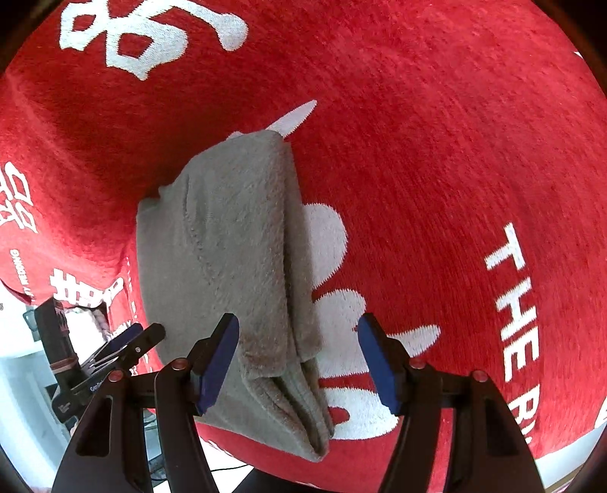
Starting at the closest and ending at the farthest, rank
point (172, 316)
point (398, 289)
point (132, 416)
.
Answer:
point (132, 416)
point (398, 289)
point (172, 316)

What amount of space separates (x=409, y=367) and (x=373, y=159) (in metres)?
0.117

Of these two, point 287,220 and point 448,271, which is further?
point 287,220

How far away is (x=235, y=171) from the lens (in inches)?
6.09

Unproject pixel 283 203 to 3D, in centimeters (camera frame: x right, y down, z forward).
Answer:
(-1.1, -3.6, 14.8)

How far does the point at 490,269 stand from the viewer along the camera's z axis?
98 millimetres

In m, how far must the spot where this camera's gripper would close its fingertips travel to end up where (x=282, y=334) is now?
0.016

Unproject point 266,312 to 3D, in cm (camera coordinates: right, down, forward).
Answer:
(-2.1, 3.2, 13.8)

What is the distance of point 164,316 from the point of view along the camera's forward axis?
0.205 m

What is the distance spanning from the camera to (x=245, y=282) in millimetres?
147

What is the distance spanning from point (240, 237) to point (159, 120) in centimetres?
13.8

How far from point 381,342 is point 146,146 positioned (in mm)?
251

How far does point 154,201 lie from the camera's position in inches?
9.80

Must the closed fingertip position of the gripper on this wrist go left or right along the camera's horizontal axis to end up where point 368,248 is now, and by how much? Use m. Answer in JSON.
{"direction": "right", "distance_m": 0.039}

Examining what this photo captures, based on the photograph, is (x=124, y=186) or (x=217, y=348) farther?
(x=124, y=186)

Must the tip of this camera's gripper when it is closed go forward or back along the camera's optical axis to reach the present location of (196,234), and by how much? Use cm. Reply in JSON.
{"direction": "forward", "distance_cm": 4.5}

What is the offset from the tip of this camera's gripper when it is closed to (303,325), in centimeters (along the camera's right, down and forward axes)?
(0.1, 0.6, 1.7)

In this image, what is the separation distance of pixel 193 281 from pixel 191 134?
0.481ft

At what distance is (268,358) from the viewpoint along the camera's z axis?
0.130 meters

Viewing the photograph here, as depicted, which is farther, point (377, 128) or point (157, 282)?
point (157, 282)

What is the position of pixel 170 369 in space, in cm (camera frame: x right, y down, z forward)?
(-4.7, 4.0, 6.9)

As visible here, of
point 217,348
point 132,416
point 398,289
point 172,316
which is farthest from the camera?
point 172,316

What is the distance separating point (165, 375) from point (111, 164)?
0.737 ft

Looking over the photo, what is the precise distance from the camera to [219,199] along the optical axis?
0.161 metres

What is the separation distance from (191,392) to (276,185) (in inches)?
4.88

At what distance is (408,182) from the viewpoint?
0.120m

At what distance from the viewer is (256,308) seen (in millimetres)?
141
